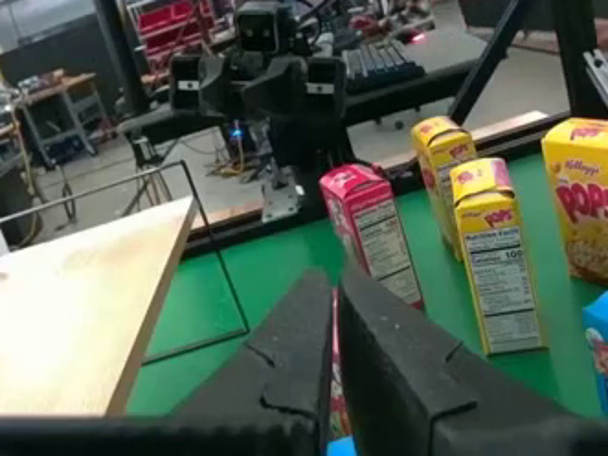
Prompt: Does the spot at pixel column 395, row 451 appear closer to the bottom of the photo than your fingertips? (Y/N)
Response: Y.

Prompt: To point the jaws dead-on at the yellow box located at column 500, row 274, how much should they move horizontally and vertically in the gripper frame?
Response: Right by 13.8cm; down by 13.5cm.

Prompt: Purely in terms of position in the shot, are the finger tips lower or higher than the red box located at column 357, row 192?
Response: Lower.

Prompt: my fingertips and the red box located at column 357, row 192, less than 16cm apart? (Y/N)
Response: N.

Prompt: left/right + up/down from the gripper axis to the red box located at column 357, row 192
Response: Right by 5.1cm; down by 11.0cm.

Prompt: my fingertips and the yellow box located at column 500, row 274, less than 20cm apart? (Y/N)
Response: N.

